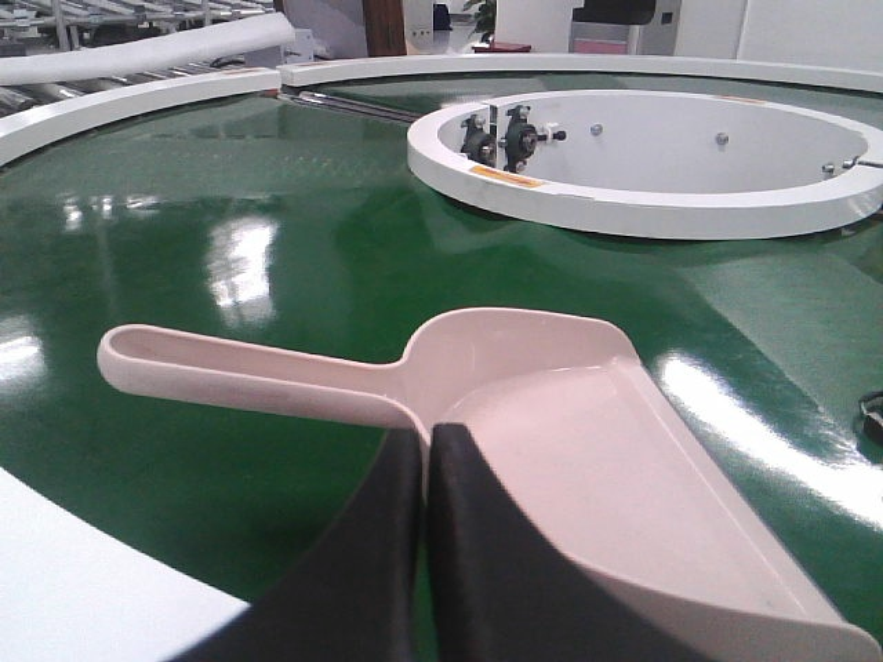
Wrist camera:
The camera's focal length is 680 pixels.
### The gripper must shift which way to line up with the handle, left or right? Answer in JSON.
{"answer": "left"}

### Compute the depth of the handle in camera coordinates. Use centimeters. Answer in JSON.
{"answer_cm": 24.5}

